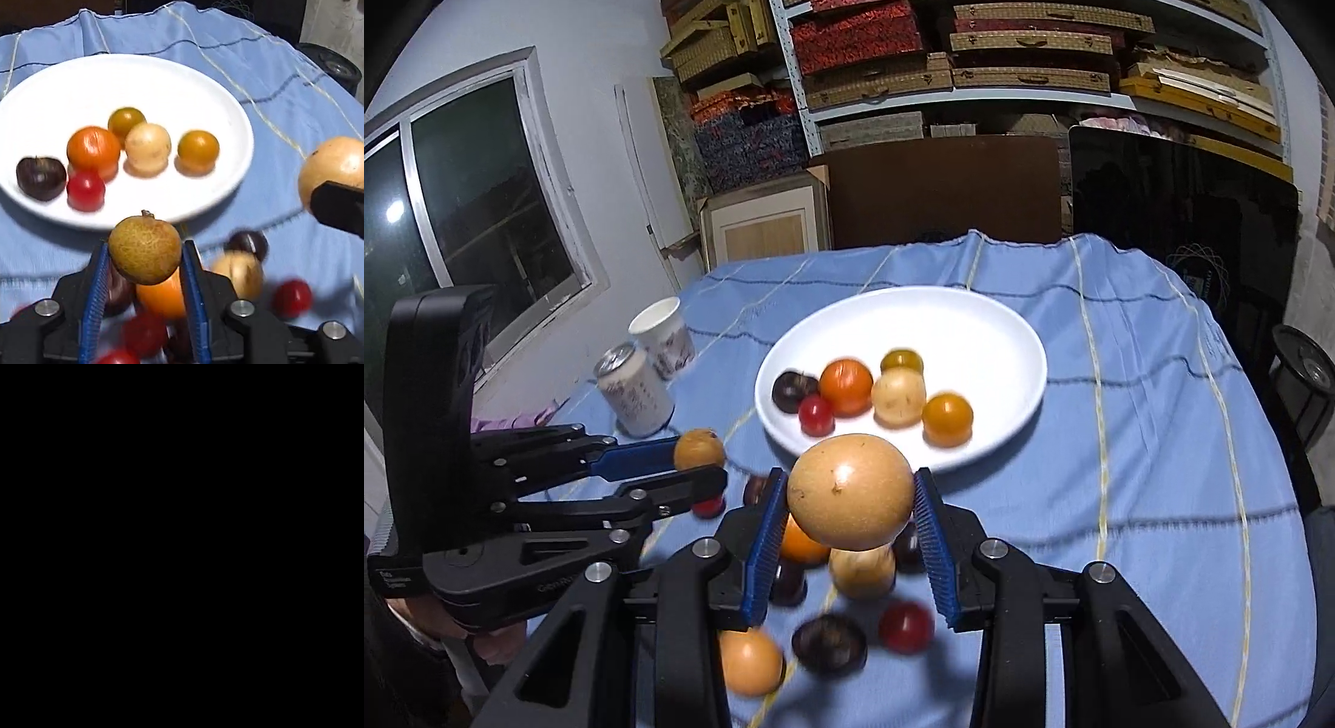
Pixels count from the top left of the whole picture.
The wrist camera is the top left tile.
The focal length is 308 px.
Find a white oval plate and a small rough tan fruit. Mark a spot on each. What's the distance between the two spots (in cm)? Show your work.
White oval plate: at (198, 86), depth ≈ 34.8 cm
Small rough tan fruit: at (144, 248), depth ≈ 10.7 cm
Difference in the image plane ≈ 14.6 cm
Depth difference = 34.8 - 10.7 = 24.1 cm
Straight-line distance = √(difference in the image plane² + depth difference²) = √(14.6² + 24.1²) = 28.2 cm
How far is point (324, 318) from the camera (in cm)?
18.9
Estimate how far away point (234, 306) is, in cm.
7.8
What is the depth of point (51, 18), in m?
1.096
